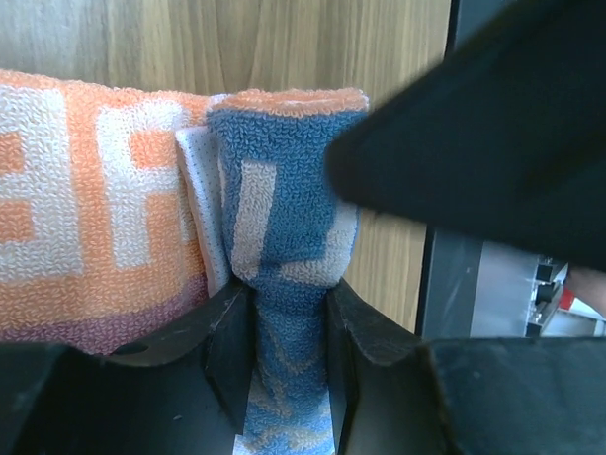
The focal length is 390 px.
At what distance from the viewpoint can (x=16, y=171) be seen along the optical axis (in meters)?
0.09

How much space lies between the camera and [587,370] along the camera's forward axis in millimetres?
32

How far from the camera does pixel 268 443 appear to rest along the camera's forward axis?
131 mm

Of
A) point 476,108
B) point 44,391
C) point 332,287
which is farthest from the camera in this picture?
point 332,287

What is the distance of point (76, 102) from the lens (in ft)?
0.30

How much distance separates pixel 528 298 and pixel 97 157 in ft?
2.52

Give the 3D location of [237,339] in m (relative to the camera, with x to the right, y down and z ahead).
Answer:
(-0.018, 0.031, 0.105)

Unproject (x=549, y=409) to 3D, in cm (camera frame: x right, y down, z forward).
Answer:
(2.0, 1.4, 3.0)

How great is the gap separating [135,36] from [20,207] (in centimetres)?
5.4

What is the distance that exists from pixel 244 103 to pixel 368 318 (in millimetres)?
60

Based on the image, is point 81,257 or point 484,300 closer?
point 81,257

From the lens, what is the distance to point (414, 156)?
63mm

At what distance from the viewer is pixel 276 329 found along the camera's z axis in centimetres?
11.7

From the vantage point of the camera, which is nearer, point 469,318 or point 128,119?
point 128,119

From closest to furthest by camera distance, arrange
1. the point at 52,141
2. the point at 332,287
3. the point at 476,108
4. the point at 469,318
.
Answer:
the point at 476,108
the point at 52,141
the point at 332,287
the point at 469,318

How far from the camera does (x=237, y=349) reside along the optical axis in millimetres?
105

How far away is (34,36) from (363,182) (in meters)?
0.08

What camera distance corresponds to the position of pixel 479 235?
60mm

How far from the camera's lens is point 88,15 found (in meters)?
0.10

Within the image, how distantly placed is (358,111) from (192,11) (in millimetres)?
63

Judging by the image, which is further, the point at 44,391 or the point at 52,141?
the point at 52,141

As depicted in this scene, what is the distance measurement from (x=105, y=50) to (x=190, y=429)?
93mm

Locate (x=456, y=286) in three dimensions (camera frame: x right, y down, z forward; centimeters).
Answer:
(14.3, 5.5, 36.1)
